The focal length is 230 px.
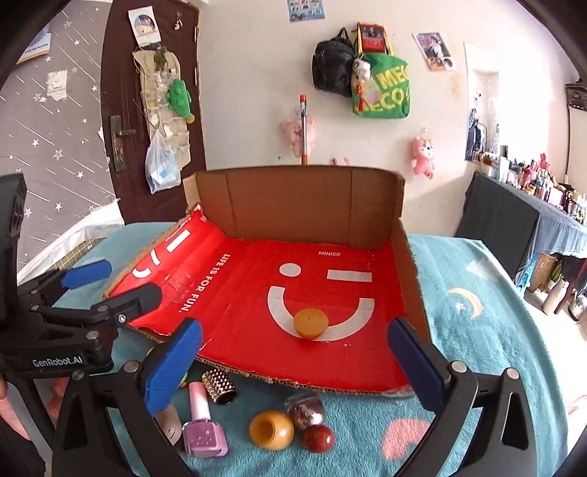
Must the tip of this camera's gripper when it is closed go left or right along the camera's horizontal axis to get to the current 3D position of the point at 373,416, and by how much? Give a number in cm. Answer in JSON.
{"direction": "right", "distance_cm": 7.0}

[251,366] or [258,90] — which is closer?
[251,366]

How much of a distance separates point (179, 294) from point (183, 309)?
0.03 m

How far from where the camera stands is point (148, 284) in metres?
0.12

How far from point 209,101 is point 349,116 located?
2.978ft

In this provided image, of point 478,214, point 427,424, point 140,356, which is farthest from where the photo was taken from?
point 478,214

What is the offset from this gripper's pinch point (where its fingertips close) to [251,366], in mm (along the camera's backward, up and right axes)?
(-77, -76, -44)

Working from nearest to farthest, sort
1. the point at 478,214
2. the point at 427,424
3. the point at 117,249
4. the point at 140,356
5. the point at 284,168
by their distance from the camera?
1. the point at 427,424
2. the point at 140,356
3. the point at 284,168
4. the point at 117,249
5. the point at 478,214

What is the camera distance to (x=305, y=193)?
34.7 cm

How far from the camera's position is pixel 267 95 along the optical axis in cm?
109.9

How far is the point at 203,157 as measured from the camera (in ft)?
4.46

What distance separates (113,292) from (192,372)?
14.9 cm

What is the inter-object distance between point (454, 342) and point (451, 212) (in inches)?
57.54

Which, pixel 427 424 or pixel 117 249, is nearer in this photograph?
pixel 427 424

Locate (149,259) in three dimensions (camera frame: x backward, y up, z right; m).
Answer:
(-0.293, -0.007, -0.220)

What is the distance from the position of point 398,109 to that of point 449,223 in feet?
2.88

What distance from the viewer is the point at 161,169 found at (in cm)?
87.9

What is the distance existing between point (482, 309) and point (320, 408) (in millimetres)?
268

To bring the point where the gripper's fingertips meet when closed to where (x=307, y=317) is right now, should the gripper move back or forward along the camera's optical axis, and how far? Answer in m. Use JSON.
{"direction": "forward", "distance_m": 0.108}

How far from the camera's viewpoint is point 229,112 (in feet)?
3.91

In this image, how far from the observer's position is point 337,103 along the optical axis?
1067mm

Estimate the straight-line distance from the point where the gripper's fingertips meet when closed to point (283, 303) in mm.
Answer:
152

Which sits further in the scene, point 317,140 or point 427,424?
point 317,140

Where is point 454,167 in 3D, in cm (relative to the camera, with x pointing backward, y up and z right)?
(-111.0, 56.6, 104.2)

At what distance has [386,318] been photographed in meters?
0.24

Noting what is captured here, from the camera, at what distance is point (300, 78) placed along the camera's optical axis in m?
1.01

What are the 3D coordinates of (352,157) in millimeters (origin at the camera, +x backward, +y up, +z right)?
(-1238, 587, 349)
